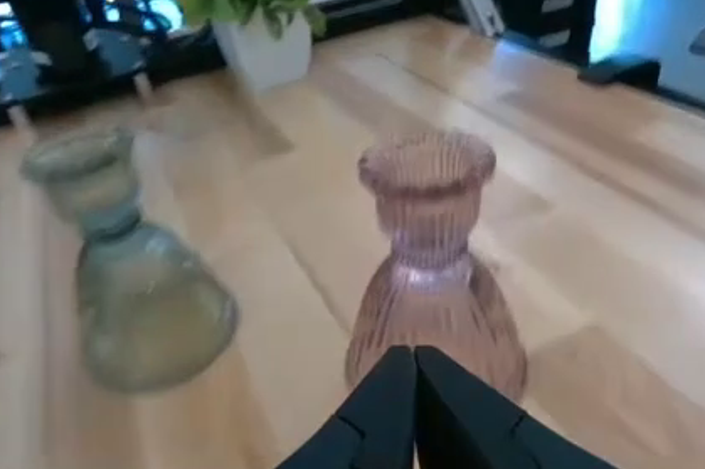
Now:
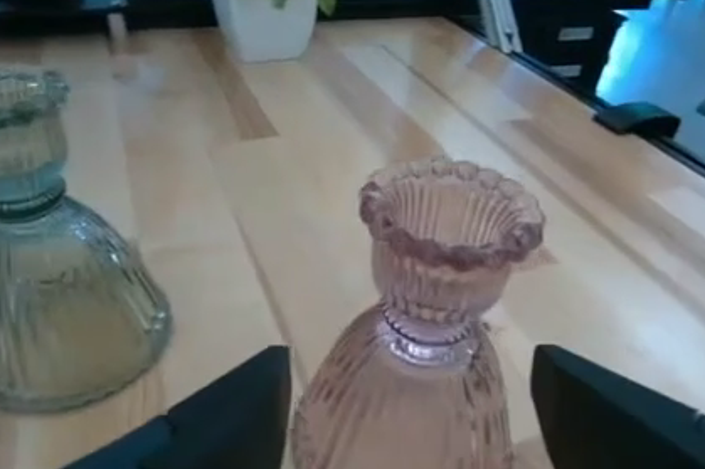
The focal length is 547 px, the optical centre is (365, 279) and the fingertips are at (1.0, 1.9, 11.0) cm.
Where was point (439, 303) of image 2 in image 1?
[433, 233]
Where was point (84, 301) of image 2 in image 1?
[169, 300]
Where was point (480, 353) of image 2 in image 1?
[478, 271]
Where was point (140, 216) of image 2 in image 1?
[194, 232]
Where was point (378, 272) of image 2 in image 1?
[382, 223]
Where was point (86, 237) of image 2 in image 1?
[162, 249]
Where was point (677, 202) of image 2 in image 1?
[661, 138]
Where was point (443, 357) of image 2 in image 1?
[451, 279]
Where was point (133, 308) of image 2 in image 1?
[207, 302]
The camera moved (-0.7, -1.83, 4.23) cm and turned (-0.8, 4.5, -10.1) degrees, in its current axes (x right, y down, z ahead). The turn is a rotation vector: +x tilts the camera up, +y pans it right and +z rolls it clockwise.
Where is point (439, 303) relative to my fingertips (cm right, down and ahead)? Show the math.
In image 1: (433, 233)
Lens distortion: small
Corrected for the turn = (433, 233) rotated by (0.8, -4.5, 10.1) degrees = (398, 234)
Shift in y = 234 − 303 = -69 px
Pixels from centre = 234 − 279 = -45 px
Depth = (focal length × move down − pixels from centre × move ahead) ÷ shift = (547 × (-1.83) − (-45) × 4.23) ÷ (-69) = (-1001.01 − (-190.35)) ÷ (-69) = -810.66 ÷ (-69) = 11.7 cm
Right of the camera = (x − centre x) × depth ÷ focal length = (439 − 365) × 11.7 ÷ 547 = 1.6 cm
Down from the camera = (y − centre y) × depth ÷ focal length = (303 − 279) × 11.7 ÷ 547 = 0.5 cm
Offset = (right, down, depth) − fingertips = (1.6, 0.5, 11.7) − (1.0, 1.9, 11.0) = (0.6, -1.4, 0.7) cm
Between the fingers? maybe
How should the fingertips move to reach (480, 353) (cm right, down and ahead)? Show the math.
In image 1: (478, 271)
Lens distortion: small
Corrected for the turn = (478, 271) rotated by (0.8, -4.5, 10.1) degrees = (434, 279)
Shift in y = 279 − 353 = -74 px
Pixels from centre = 279 − 279 = 0 px
Depth = (focal length × move down − pixels from centre × move ahead) ÷ shift = (547 × (-1.83) − 0 × 4.23) ÷ (-74) = (-1001.01 − 0) ÷ (-74) = -1001.01 ÷ (-74) = 13.5 cm
Right of the camera = (x − centre x) × depth ÷ focal length = (480 − 365) × 13.5 ÷ 547 = 2.8 cm
Down from the camera = (y − centre y) × depth ÷ focal length = (353 − 279) × 13.5 ÷ 547 = 1.8 cm
Offset = (right, down, depth) − fingertips = (2.8, 1.8, 13.5) − (1.0, 1.9, 11.0) = (1.8, -0.1, 2.5) cm
Between the fingers? no
